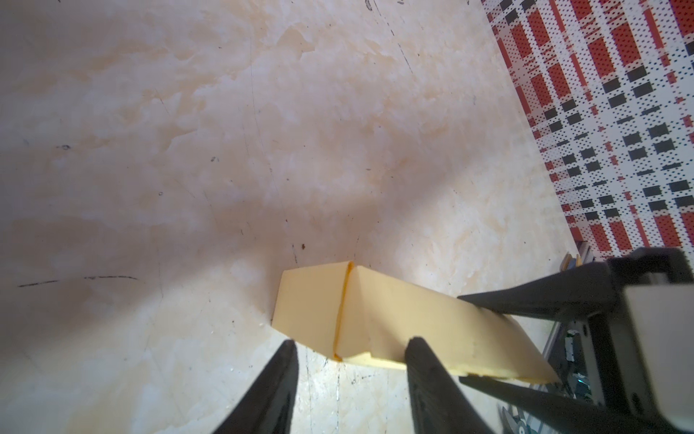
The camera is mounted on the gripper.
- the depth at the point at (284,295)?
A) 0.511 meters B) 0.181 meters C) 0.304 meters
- B)
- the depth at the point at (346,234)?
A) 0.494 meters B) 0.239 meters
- B)
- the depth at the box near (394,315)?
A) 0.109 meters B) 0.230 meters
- A)
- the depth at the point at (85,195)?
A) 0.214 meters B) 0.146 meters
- B)
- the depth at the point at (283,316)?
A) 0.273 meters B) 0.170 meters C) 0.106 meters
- B)
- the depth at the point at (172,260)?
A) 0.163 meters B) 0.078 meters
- A)
